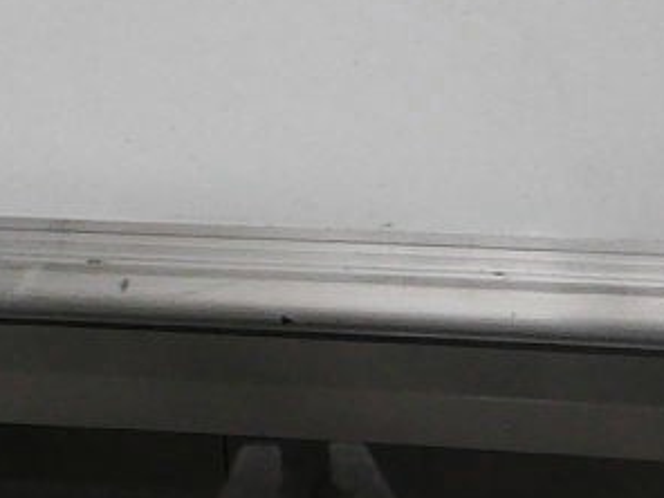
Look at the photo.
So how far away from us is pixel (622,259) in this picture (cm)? 22.1 centimeters
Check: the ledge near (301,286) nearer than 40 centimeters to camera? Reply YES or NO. YES
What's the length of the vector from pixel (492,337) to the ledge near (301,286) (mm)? 40 millimeters
